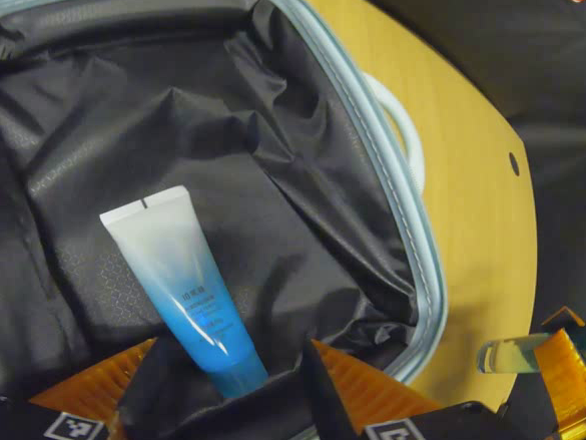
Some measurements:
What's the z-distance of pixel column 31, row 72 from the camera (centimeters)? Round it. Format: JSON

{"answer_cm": 12}

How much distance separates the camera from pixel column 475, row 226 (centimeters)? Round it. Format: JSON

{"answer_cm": 40}

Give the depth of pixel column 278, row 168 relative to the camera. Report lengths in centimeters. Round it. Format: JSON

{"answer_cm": 22}

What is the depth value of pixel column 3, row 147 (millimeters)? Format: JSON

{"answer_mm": 112}

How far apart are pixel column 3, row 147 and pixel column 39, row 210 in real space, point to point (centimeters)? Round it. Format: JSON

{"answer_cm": 5}

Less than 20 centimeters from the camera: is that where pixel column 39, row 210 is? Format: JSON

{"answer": true}

